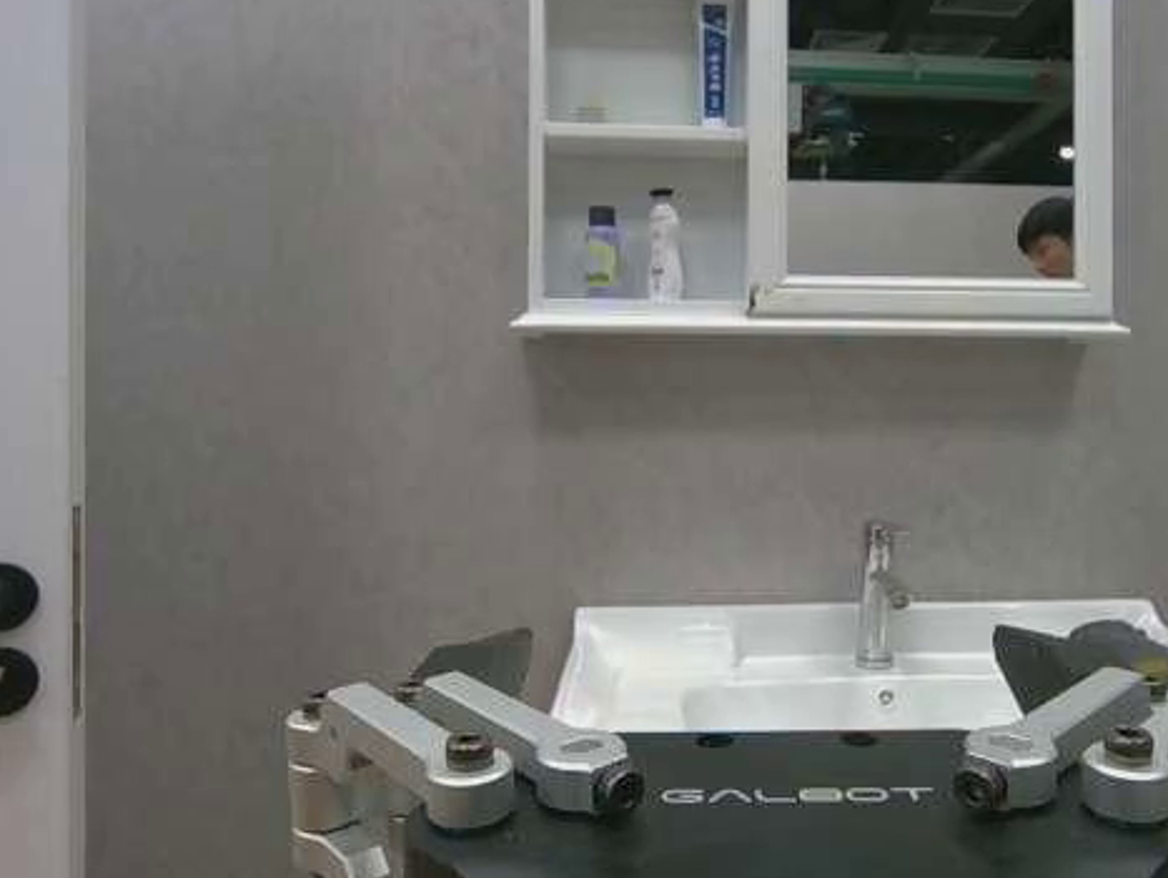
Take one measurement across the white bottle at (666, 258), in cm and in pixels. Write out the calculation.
True size: about 14.6 cm
Opposite edges: (666, 189), (666, 302)
Size in pixels = 302 - 189 = 113 px
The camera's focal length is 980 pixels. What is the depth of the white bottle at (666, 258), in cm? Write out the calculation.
Depth = focal length * true size / size in pixels = 980 * 14.6 / 113 = 126.6 cm
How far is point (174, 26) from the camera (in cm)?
129.6
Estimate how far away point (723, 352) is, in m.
1.348
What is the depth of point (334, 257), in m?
1.310
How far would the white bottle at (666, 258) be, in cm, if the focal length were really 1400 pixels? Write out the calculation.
Depth = focal length * true size / size in pixels = 1400 * 14.6 / 113 = 180.9 cm
